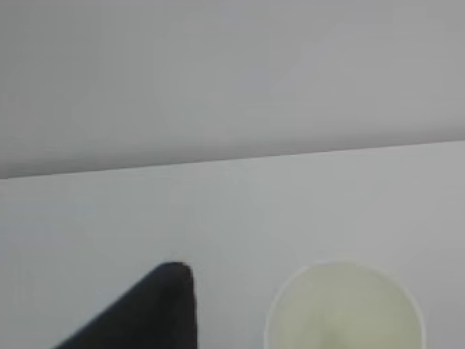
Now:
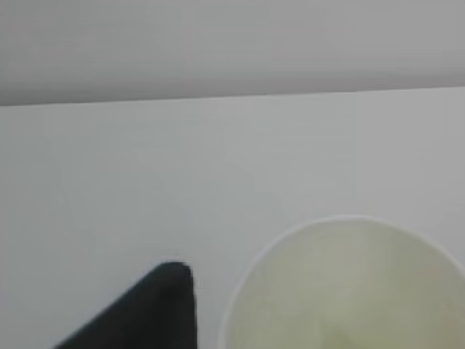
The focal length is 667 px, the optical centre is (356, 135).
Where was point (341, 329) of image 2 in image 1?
[336, 331]
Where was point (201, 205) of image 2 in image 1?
[227, 245]
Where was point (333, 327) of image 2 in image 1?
[330, 330]
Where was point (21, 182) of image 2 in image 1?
[90, 233]
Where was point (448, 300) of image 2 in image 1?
[400, 310]
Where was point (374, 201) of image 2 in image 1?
[355, 236]
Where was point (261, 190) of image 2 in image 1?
[271, 231]
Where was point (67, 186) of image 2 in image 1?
[125, 235]
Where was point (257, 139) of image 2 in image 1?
[265, 190]
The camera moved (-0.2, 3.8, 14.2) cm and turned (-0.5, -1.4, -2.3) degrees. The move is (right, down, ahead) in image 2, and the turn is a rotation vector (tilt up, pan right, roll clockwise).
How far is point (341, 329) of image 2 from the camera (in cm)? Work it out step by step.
Same point in image 1: (336, 331)
Lens distortion: small
Without the rotation = (336, 331) rotated by (0.5, 1.4, 2.3) degrees = (345, 324)
Disparity in y = 324 - 329 = -5 px, too small to triangulate
Depth ≈ 25.8 cm
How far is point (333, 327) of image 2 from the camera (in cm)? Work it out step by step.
Same point in image 1: (330, 330)
Lens distortion: small
Without the rotation = (330, 330) rotated by (0.5, 1.4, 2.3) degrees = (339, 323)
Disparity in x = 339 - 333 = 6 px, too small to triangulate
Depth ≈ 25.7 cm
